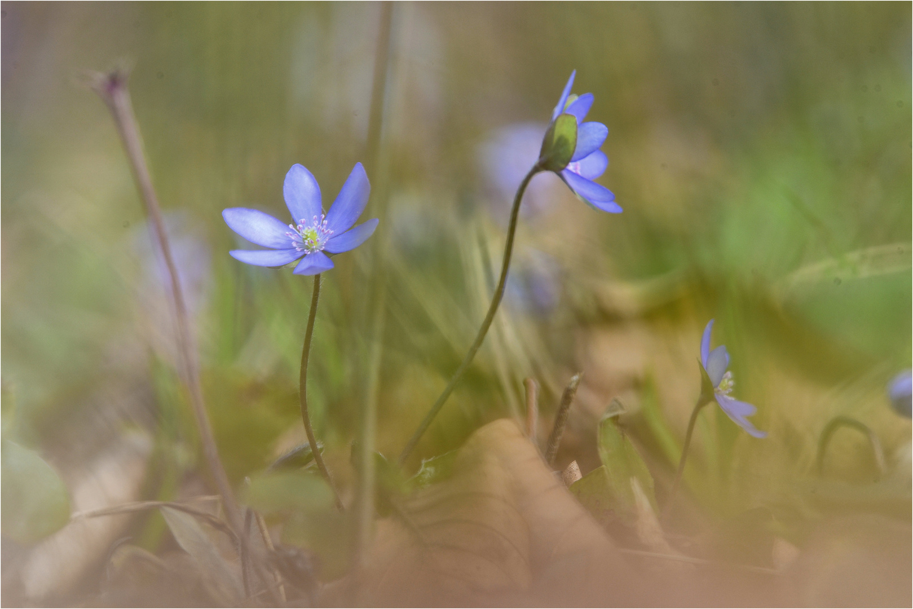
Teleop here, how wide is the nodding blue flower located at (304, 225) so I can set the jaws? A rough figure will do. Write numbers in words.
twenty-six millimetres

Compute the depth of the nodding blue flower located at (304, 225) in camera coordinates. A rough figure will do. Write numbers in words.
one hundred twenty-six millimetres

